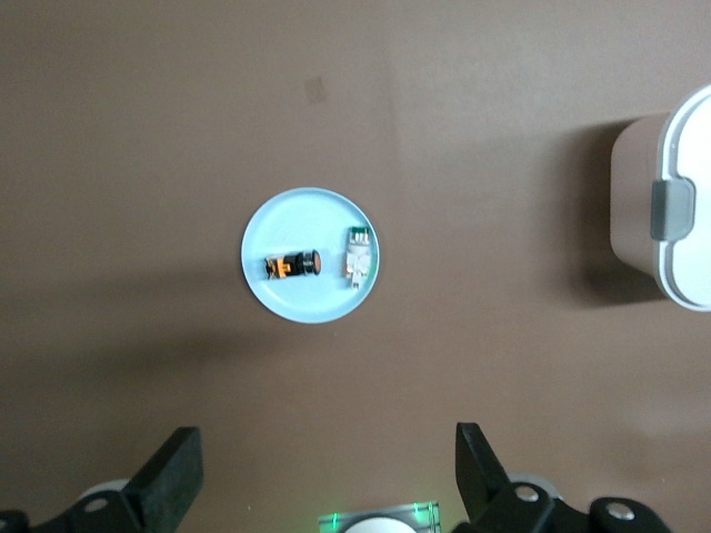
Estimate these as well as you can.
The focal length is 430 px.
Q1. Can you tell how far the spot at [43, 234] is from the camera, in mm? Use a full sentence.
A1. The camera is separated from the spot at [43, 234] by 575 millimetres.

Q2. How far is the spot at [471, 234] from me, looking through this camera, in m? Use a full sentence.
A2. In this image, the depth of the spot at [471, 234] is roughly 0.593 metres.

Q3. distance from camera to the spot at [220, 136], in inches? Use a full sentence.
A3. The range from the camera to the spot at [220, 136] is 21.8 inches.

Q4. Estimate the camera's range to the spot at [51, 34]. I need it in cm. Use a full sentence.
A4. The spot at [51, 34] appears at a camera distance of 52.2 centimetres.

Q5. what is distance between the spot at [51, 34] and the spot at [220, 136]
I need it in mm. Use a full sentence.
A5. A string stretched from the spot at [51, 34] to the spot at [220, 136] would measure 229 millimetres.

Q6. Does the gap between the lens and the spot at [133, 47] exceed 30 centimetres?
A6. Yes

